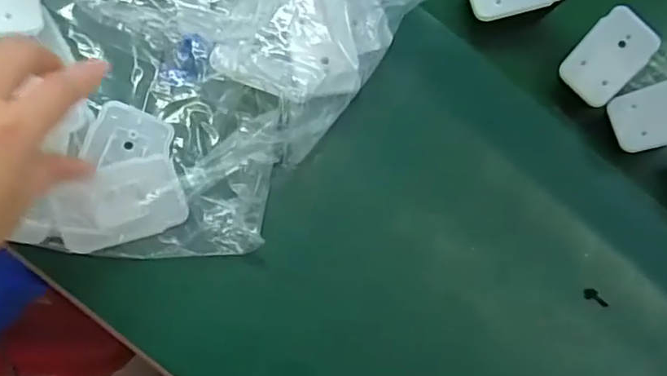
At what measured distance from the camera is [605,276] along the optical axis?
370 millimetres

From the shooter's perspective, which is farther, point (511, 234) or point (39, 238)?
point (511, 234)

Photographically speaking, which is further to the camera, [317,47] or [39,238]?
[317,47]

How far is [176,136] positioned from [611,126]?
297mm

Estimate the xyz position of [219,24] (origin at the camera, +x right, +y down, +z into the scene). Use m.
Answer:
(-0.073, -0.104, 0.370)

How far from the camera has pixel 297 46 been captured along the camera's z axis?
1.223ft

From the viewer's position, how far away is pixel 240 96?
356 mm

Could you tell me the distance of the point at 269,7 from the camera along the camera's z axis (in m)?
0.373

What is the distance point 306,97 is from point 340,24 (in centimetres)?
5.5

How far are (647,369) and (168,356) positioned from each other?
1.054ft

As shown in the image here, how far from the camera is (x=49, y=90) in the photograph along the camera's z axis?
0.875 feet

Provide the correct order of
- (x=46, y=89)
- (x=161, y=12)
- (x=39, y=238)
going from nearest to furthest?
(x=46, y=89) → (x=39, y=238) → (x=161, y=12)

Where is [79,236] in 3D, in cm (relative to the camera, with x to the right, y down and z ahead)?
(-14.4, 2.8, 32.6)

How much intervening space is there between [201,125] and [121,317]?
0.135m

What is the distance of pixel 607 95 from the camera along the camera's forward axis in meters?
0.387

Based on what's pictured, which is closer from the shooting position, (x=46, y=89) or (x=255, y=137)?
(x=46, y=89)

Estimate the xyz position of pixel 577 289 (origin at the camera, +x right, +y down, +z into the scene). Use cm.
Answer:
(16.5, 6.9, 36.8)

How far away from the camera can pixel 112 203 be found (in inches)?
12.90

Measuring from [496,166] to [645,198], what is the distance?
12.0 centimetres

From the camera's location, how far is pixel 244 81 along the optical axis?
35.9cm

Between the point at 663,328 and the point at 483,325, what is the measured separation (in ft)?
0.424

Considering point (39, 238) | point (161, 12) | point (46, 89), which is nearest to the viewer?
point (46, 89)

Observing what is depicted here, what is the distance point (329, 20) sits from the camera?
1.230ft
